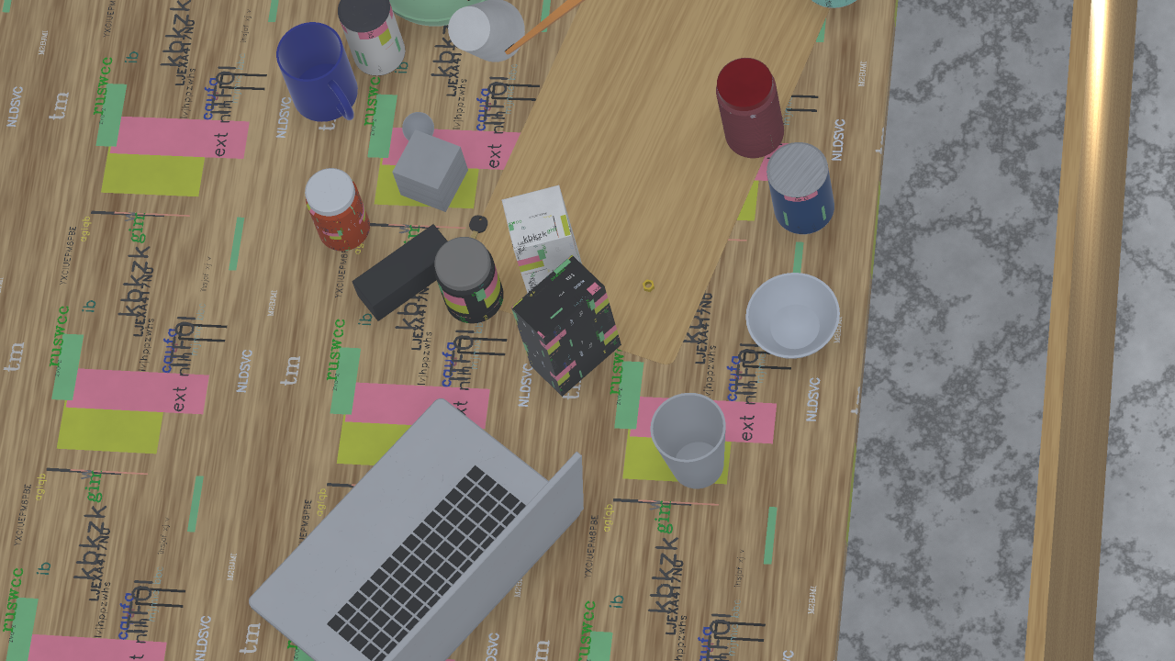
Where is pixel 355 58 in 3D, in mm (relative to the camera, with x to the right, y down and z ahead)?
(-290, -341, 5553)

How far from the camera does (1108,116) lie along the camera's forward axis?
552.5 centimetres

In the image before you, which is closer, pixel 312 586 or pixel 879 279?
pixel 312 586

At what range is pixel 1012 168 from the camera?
613.8 centimetres

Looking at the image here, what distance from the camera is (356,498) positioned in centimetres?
532.0

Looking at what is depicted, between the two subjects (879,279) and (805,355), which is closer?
(805,355)

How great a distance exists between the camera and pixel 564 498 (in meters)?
5.158

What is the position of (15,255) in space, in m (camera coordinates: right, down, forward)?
(-0.715, -0.093, 5.533)

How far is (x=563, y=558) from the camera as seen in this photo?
526.6cm

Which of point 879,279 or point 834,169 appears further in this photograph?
point 879,279

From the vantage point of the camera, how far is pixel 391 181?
18.078ft

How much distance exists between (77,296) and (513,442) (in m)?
0.594

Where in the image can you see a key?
[477,225]

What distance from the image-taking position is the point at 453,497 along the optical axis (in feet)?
17.401

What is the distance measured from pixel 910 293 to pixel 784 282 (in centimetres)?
75.4

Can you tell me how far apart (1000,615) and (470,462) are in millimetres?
901

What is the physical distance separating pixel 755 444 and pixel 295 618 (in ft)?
1.925

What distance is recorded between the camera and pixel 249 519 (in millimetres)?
5340
